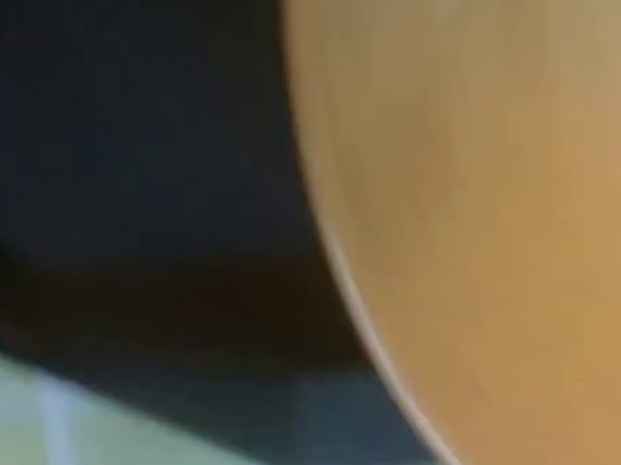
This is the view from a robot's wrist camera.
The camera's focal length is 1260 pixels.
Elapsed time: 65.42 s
How much farther from the viewer is the surface at x=116, y=128 than the surface at x=471, y=52?
Answer:
50 mm.
For this image, determine the depth of the point at x=68, y=90.
Answer:
238 mm.
The surface at x=249, y=265 nearer to the lens than the surface at x=448, y=56? Answer yes or no.
Answer:
No.
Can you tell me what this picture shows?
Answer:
It is a blurry close-up of a smooth tan surface with a curved, pale edge on the right, next to a dark area on the left and a small patch of pale green at the bottom left.
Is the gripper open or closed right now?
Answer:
Can't tell; no gripper is clearly visible
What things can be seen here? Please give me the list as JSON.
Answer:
["tan surface with a curved pale edge", "dark, nearly black area", "dark brown band", "pale greenish patch"]
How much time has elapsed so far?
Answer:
The elapsed time is 65.42 seconds.
